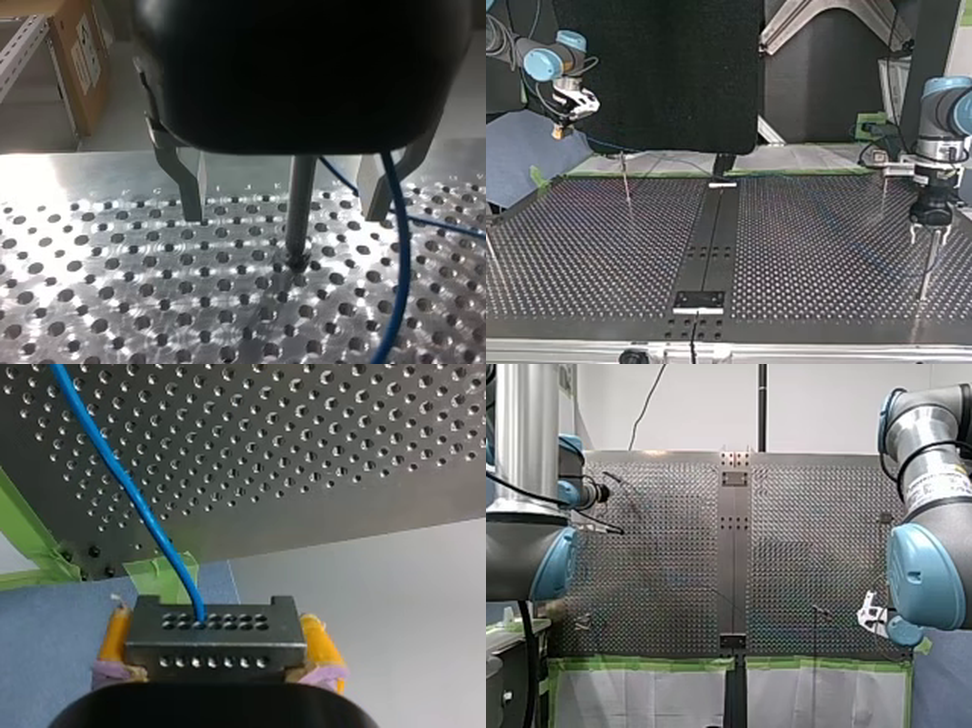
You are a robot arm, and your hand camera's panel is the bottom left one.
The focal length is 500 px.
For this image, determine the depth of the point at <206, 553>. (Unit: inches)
18

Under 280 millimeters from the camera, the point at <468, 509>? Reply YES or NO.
NO

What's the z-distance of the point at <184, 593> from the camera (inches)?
19

